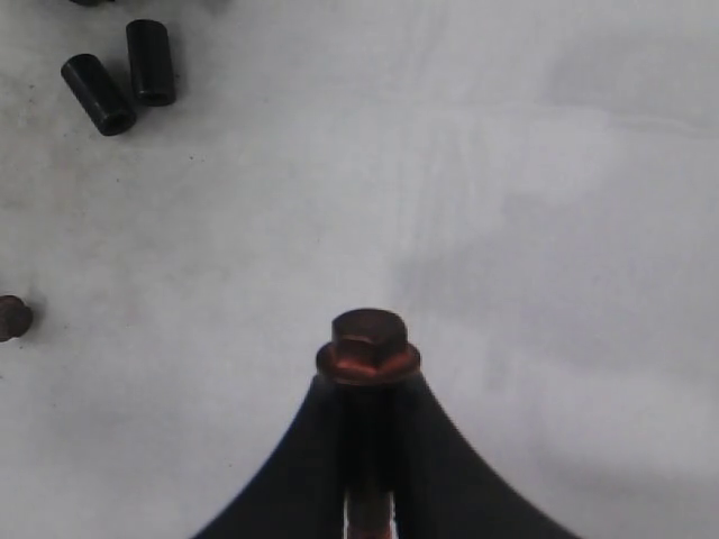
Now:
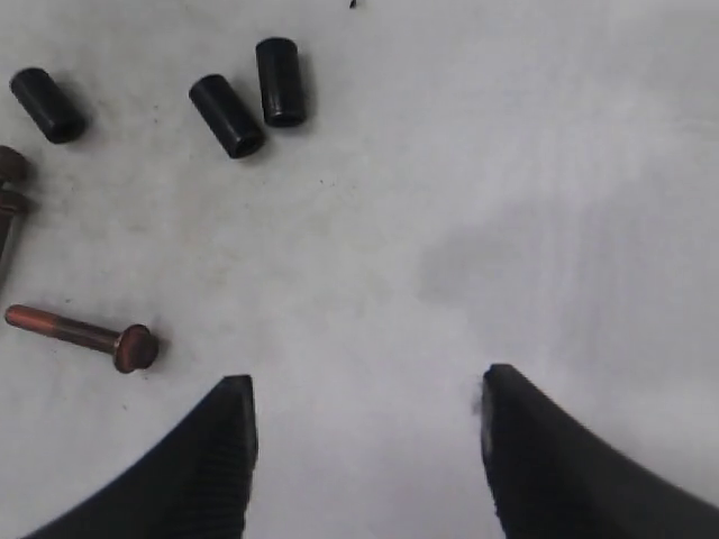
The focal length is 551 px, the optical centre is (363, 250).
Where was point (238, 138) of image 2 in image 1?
[106, 115]
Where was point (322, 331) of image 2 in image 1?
[191, 298]
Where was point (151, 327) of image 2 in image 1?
[24, 298]
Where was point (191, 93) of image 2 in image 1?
[62, 71]
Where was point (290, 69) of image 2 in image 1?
[157, 50]
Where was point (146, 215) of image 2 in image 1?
[21, 190]
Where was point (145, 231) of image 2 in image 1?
[20, 206]
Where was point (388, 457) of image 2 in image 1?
[251, 410]
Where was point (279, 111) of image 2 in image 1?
[144, 89]
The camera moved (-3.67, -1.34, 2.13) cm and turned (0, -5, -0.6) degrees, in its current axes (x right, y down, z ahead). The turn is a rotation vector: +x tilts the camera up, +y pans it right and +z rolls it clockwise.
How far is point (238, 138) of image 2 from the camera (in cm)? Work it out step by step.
Same point in image 1: (106, 115)
Lens distortion: small
With the camera's turn undone = (106, 115) rotated by (0, 5, 0.6) degrees = (164, 117)
Disparity in x = 164 - 238 = -74 px
Pixels from centre = 164 - 363 = -199 px
Depth = (focal length × move right - pixels from centre × move ahead) / disparity = (551 × (-3.67) - (-199) × 2.13) / (-74) = (-2022.17 - (-423.87)) / (-74) = -1598.3 / (-74) = 21.6 cm
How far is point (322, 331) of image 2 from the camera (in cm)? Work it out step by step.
Same point in image 1: (191, 298)
Lens distortion: small
With the camera's turn undone = (191, 298) rotated by (0, 5, 0.6) degrees = (242, 295)
Disparity in x = 242 - 322 = -80 px
Pixels from centre = 242 - 363 = -121 px
Depth = (focal length × move right - pixels from centre × move ahead) / disparity = (551 × (-3.67) - (-121) × 2.13) / (-80) = (-2022.17 - (-257.73)) / (-80) = -1764.44 / (-80) = 22.1 cm
